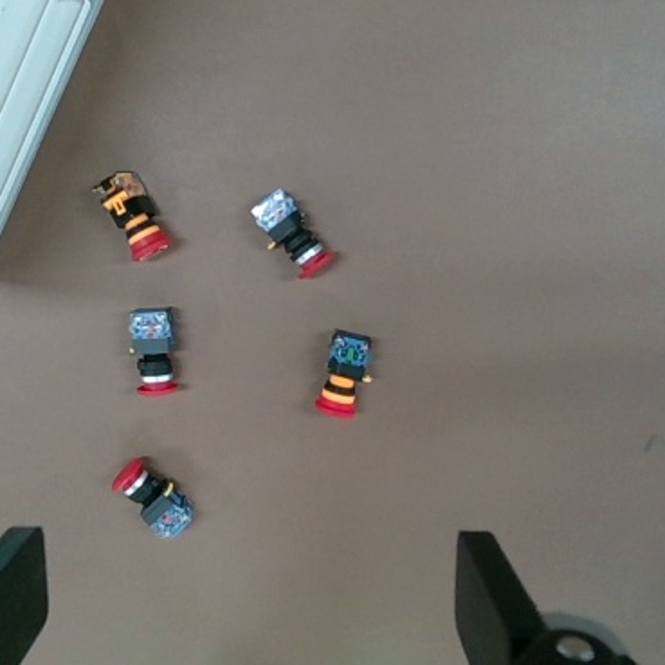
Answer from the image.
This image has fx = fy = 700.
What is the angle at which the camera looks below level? Roughly 78 degrees
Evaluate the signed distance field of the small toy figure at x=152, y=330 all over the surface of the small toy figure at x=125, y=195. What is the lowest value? Roughly 4.4 cm
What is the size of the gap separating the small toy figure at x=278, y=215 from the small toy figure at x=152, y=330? Roughly 10.8 cm
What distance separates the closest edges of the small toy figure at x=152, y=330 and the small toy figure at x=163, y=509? Roughly 6.8 cm
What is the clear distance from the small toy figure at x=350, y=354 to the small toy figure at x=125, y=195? Roughly 16.6 cm
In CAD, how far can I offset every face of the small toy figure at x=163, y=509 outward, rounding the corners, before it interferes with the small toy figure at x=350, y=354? Roughly 16.1 cm
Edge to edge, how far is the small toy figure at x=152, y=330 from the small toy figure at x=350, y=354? Roughly 12.8 cm
